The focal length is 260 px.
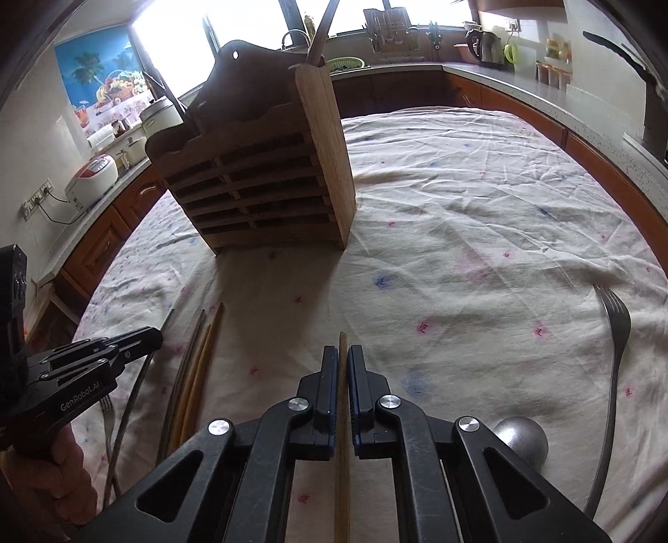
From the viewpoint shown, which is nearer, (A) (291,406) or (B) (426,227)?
(A) (291,406)

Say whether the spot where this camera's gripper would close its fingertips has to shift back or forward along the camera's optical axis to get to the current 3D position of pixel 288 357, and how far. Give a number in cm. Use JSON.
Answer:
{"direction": "forward", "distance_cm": 2.2}

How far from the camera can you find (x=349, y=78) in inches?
36.40

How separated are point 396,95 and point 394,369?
130.4 centimetres

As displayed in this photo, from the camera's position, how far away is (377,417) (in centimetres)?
7.1

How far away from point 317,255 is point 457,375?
0.13 metres

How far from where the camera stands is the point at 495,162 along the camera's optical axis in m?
0.24

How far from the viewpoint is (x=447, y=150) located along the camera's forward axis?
0.27 m

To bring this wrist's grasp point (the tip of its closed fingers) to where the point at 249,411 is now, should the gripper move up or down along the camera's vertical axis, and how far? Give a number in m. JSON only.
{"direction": "down", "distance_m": 0.037}

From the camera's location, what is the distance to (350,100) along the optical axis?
1.02 meters

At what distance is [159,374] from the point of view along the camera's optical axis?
16.2 cm

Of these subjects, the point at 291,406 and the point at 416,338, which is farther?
the point at 416,338

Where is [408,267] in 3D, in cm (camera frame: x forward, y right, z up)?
(17.3, 4.8, 1.3)

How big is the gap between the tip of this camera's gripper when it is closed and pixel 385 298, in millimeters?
52

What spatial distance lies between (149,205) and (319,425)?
132.6 centimetres

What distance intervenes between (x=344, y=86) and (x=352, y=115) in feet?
0.55

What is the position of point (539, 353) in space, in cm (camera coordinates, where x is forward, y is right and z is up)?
(11.1, 11.5, -3.9)

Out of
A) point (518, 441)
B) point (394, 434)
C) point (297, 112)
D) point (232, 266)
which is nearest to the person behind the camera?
point (394, 434)

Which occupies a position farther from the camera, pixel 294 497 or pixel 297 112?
pixel 297 112

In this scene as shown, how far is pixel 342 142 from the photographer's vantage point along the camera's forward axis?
179mm

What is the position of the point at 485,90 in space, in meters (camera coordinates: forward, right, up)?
(0.530, 0.458, 0.618)

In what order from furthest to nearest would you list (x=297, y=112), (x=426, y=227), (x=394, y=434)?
(x=426, y=227)
(x=297, y=112)
(x=394, y=434)

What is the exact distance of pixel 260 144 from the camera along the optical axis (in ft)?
0.45

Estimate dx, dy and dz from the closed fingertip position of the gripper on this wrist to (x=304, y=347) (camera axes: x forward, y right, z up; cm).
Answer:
(2.4, -2.2, -0.1)

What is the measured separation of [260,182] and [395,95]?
121.9 cm

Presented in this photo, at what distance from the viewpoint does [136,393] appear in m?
0.15

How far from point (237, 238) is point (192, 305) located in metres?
0.07
